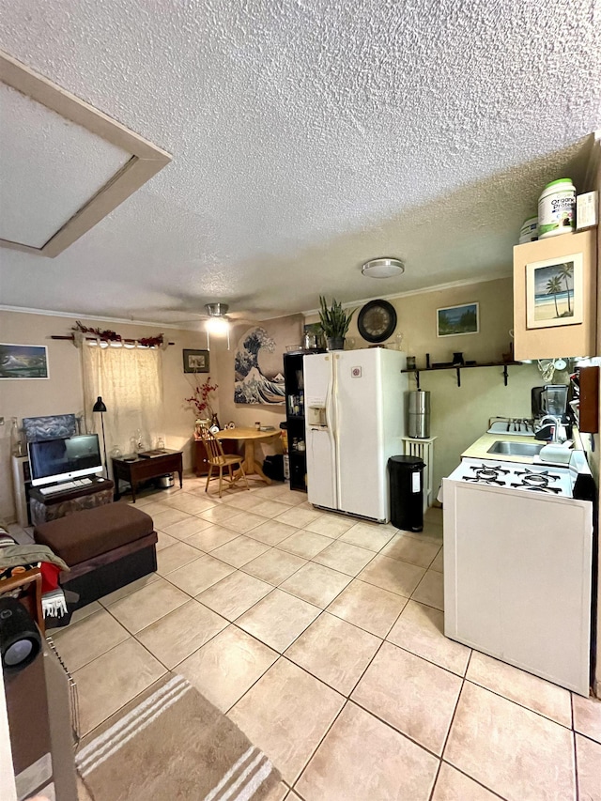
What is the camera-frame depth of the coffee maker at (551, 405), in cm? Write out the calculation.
Edge pixels: (530, 401), (567, 401)
Actual size across the line of sight: about 29.2 cm
Size in the image = 567 - 530 = 37 px
Focal length: about 320 px
Distance from the camera = focal length * actual size / size in the image = 320 * 29.2 / 37 = 252.5 cm
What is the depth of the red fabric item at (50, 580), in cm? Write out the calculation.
Edge pixels: (46, 562), (50, 592)
Actual size across the line of sight: about 15.0 cm
Size in the image = sqrt((50 - 46)^2 + (592 - 562)^2) = 30 px
Distance from the camera = focal length * actual size / size in the image = 320 * 15.0 / 30 = 160.0 cm
